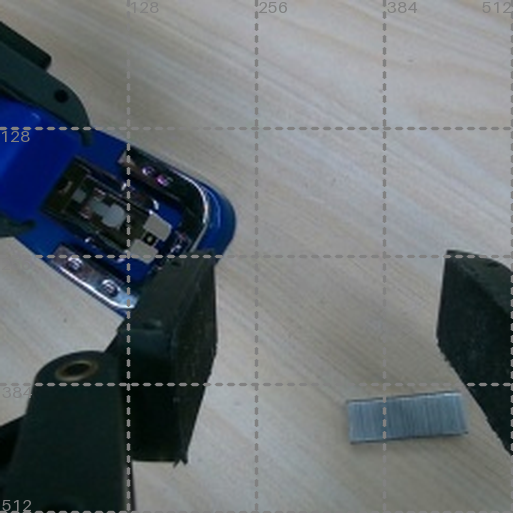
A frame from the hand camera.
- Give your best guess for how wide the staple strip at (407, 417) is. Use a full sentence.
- A grasp on the staple strip at (407, 417) requires a jaw opening of about 0.013 m.
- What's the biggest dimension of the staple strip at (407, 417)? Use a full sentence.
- A ruler laid along the staple strip at (407, 417) would read about 0.036 m.
